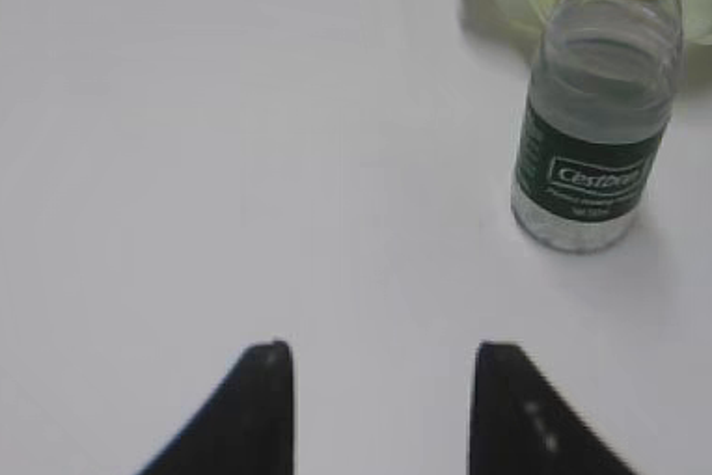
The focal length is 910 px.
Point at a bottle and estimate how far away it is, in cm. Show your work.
Position in the image: (610, 58)
Opposite edges: (538, 53), (674, 85)
Apparent span = sqrt((674 - 538)^2 + (85 - 53)^2) = 140 px
Physical span ≈ 5.5 cm
Distance from the camera = focal length * physical span / apparent span = 910 * 5.5 / 140 = 35.8 cm
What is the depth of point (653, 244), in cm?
43.9
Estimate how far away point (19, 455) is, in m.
0.363
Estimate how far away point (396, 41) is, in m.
0.540
